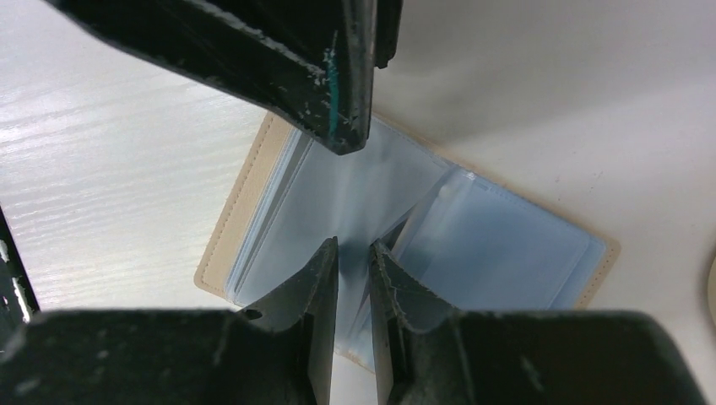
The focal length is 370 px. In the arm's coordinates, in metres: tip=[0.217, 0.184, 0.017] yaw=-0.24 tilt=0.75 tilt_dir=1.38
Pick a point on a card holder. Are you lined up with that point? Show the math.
Card holder: at (496, 252)
Going straight down, the gripper lands at: (352, 241)
Offset right in the image ~ 0.060 m
Offset up in the image ~ -0.005 m
Image right, in the arm's axes = (cos(yaw), sin(yaw)) = (cos(-0.24), sin(-0.24)) = (0.971, -0.238)
Image up, in the arm's axes = (-sin(yaw), cos(yaw)) = (0.238, 0.971)
Move = offset right * image right + offset up * image up = 0.060 * (0.971, -0.238) + (-0.005) * (0.238, 0.971) = (0.057, -0.019) m
New position = tip + move = (0.217, 0.184) + (0.057, -0.019) = (0.274, 0.165) m
Length of the move = sqrt(0.057**2 + (-0.019)**2) = 0.060 m
Lined up (within 0.02 m)? 0.060 >= 0.02, so no
